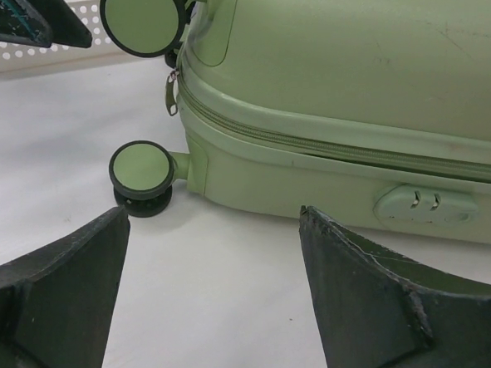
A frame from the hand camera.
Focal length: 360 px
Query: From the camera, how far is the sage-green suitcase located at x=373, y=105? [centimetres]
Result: Approximately 23 centimetres
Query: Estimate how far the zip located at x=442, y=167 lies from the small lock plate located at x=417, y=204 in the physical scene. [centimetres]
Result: Approximately 4 centimetres
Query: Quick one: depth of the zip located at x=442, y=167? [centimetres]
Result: Approximately 26 centimetres
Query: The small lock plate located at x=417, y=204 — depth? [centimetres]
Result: Approximately 28 centimetres
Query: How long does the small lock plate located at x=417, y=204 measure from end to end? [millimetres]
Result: Approximately 77 millimetres
